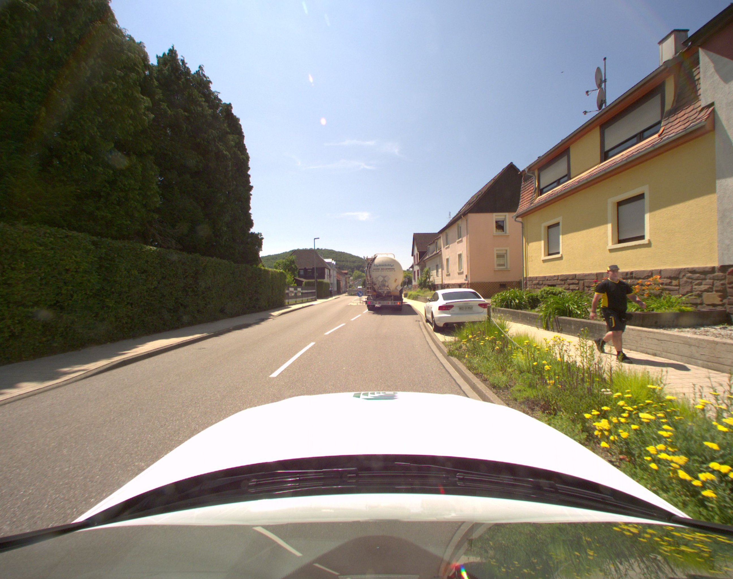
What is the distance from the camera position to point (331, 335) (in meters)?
9.06

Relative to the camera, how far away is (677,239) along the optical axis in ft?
24.0

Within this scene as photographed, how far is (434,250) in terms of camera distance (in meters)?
36.8

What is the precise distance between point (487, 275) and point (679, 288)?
15006 millimetres

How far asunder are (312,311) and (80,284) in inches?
511

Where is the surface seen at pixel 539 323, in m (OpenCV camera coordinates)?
(5.36, 1.13, 8.76)

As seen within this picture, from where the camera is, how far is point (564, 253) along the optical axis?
1158 centimetres

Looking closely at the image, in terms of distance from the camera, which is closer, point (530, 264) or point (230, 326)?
point (230, 326)

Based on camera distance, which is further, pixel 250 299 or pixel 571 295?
pixel 250 299

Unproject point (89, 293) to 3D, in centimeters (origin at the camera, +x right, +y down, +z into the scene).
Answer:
(-695, 15, 675)

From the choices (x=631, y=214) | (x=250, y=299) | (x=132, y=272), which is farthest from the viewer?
(x=250, y=299)

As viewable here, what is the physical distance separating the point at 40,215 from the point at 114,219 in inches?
63.4

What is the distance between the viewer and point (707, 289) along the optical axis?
6.65 metres

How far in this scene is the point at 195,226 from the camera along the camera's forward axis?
11924 millimetres

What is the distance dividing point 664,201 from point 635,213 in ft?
3.35

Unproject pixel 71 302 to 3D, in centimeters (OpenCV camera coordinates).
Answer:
(-694, 35, 633)

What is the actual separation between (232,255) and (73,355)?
8.97 metres

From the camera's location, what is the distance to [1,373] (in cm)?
484

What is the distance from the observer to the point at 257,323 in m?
12.4

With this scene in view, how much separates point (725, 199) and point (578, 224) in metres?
4.49

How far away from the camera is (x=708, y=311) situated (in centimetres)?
632

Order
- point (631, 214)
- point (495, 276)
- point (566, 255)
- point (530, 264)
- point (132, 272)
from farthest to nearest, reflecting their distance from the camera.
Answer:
point (495, 276) → point (530, 264) → point (566, 255) → point (631, 214) → point (132, 272)

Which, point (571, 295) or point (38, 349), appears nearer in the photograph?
point (38, 349)
